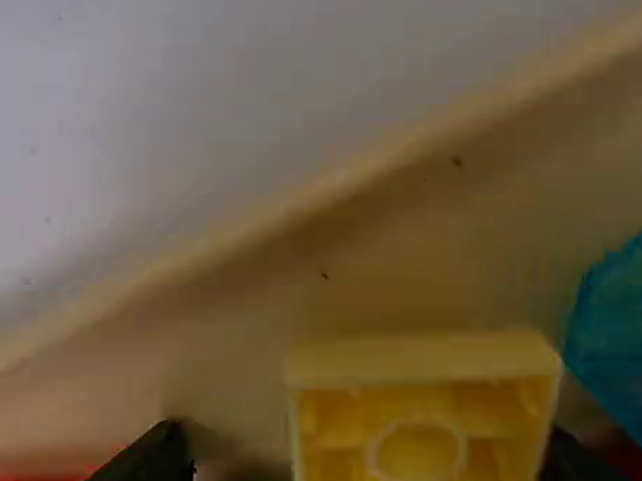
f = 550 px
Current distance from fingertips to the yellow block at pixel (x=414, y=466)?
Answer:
2.4 centimetres
